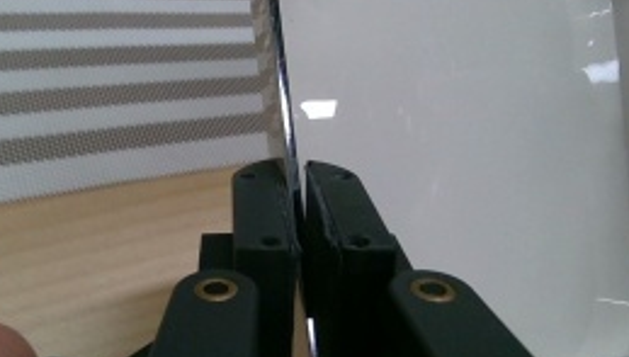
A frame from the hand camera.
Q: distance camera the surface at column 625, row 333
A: 18.3 centimeters, roughly.
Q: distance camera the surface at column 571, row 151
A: 18.4 centimeters, roughly.
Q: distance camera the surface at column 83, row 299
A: 16.0 centimeters, roughly.
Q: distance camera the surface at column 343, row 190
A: 9.6 centimeters, roughly.
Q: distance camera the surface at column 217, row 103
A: 23.5 centimeters, roughly.
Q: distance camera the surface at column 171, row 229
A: 18.9 centimeters, roughly.
